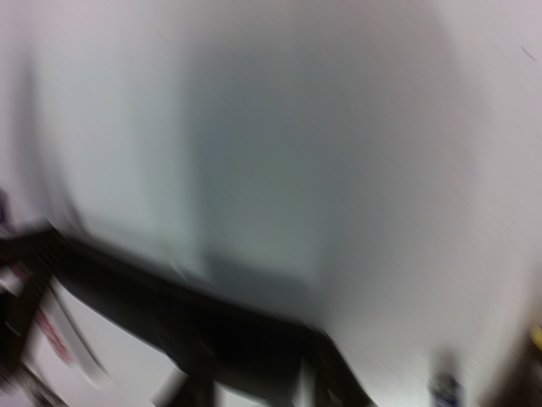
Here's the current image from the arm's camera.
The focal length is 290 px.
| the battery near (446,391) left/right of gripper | Right. |
